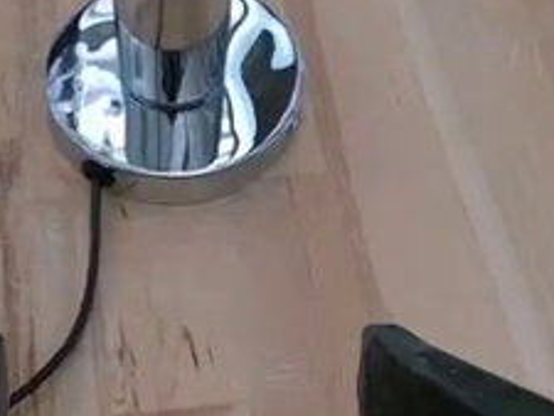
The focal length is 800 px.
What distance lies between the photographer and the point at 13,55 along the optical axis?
0.320 meters

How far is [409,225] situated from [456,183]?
0.085ft

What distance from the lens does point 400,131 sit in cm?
31.9

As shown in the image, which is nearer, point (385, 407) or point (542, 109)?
point (385, 407)

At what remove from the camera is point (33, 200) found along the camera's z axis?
28.5 cm

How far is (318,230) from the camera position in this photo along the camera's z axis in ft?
0.960

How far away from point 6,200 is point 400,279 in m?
0.143

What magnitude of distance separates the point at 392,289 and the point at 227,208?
0.063 metres

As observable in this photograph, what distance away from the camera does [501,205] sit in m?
0.306

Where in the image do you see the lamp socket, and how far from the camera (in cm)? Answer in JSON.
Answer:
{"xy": [173, 43], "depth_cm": 27.2}

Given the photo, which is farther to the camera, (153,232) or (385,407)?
(153,232)

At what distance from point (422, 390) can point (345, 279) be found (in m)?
0.193

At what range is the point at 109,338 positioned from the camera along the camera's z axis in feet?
0.856

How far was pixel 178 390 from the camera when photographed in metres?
0.255

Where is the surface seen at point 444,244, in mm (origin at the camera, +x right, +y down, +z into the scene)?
(56, 13, 295)

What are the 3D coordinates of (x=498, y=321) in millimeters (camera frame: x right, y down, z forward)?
(70, 37, 281)

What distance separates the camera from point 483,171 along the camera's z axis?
31.3cm
